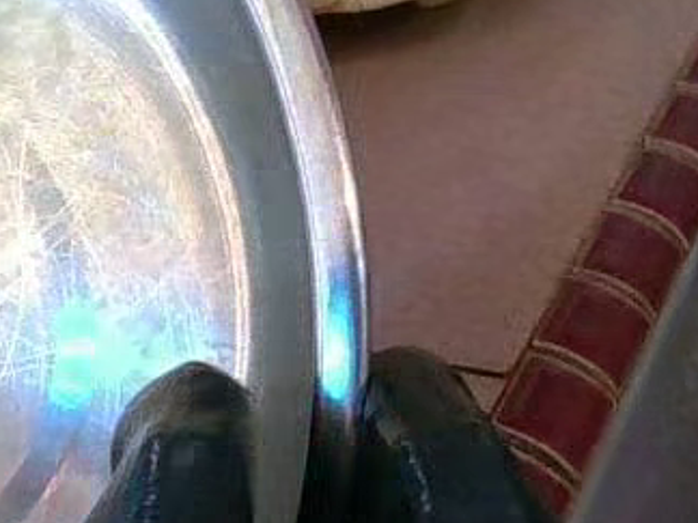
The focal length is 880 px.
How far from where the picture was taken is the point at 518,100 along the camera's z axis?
0.742 ft

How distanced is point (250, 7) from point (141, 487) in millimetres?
49

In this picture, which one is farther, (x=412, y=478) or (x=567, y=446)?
(x=567, y=446)

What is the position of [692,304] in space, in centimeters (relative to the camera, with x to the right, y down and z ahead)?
(6.6, 0.9, 18.0)

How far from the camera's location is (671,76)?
0.209 metres

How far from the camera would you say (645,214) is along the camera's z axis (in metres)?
0.183

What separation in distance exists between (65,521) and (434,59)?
17.8cm

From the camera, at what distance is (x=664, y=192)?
0.612 ft

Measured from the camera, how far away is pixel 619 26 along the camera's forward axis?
23.1 cm

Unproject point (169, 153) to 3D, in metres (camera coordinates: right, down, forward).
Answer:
(-0.025, -0.015, 0.121)

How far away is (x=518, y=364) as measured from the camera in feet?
0.533

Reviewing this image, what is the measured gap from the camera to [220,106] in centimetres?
11.4

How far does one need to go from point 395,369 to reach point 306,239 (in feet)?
0.051

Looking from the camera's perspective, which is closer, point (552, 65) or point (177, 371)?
point (177, 371)

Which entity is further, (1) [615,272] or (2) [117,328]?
(1) [615,272]

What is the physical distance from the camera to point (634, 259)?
176mm

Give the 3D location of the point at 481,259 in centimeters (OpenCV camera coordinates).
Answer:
(2.7, 0.0, 18.8)

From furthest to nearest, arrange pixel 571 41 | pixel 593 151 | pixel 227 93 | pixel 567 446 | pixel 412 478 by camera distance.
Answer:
pixel 571 41 > pixel 593 151 > pixel 567 446 > pixel 227 93 > pixel 412 478

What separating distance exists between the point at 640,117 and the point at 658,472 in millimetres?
79

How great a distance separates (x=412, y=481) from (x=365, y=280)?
0.89 inches

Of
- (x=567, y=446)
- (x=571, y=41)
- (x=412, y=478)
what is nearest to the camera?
(x=412, y=478)

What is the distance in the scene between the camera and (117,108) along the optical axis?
124 mm

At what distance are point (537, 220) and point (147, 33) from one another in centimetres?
10.0
